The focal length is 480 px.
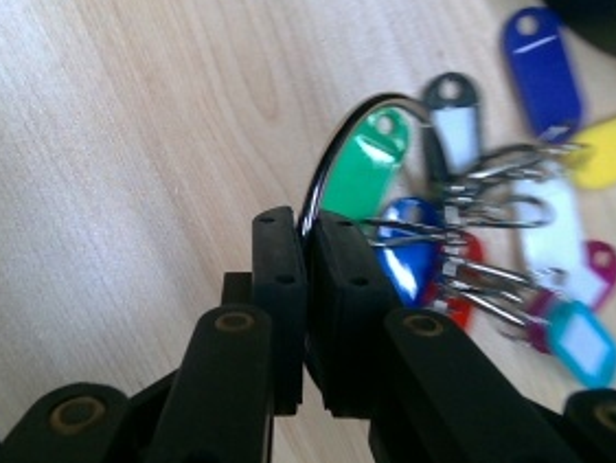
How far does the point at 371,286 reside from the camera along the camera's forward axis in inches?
3.17

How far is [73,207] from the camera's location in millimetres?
152

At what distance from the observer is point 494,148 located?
0.175 meters

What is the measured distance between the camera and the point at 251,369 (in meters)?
0.063

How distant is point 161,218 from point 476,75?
4.70 inches

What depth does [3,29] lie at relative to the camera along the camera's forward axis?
5.48 inches

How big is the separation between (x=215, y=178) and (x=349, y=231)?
69mm

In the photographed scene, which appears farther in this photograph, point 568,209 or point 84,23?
point 568,209

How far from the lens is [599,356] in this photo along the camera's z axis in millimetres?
178

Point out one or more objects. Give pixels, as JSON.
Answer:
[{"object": "large metal ring", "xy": [345, 126]}]

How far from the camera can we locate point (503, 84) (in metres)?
0.173

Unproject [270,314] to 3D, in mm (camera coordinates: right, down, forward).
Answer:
(-6, 14, 80)

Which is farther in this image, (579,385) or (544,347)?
(579,385)

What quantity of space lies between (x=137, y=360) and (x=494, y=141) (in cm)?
14.8

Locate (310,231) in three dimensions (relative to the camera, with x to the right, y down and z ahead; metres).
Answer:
(0.000, 0.000, 0.115)

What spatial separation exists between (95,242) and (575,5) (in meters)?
0.175

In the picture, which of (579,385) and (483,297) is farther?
(579,385)

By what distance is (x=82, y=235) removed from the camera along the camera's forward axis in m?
0.153
